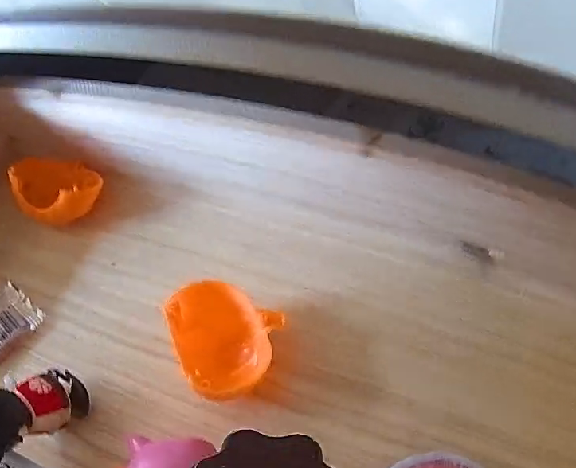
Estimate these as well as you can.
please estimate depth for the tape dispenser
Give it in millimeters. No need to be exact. There isn't a tape dispenser in this view.
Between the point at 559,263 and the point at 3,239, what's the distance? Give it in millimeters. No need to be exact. around 305 millimetres
